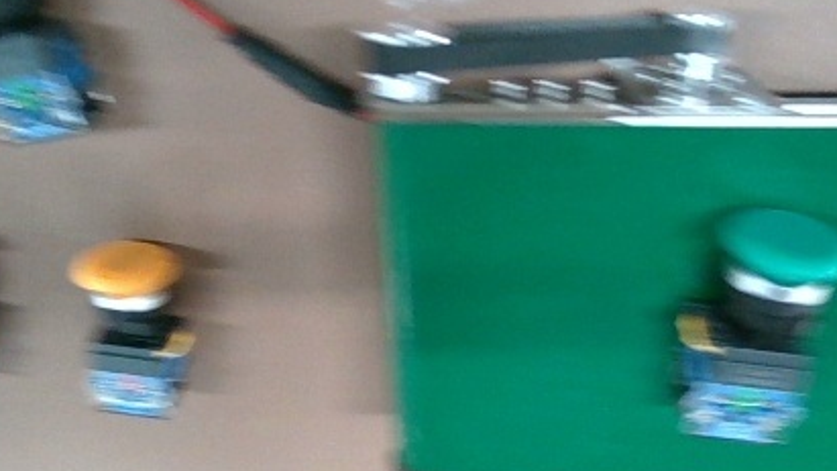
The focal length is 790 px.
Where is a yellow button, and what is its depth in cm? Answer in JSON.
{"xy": [123, 268], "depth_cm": 34.0}
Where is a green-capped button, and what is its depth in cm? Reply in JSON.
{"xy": [789, 247], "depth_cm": 25.8}
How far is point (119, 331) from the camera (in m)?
0.353
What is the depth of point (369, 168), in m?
0.338
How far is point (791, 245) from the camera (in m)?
0.258
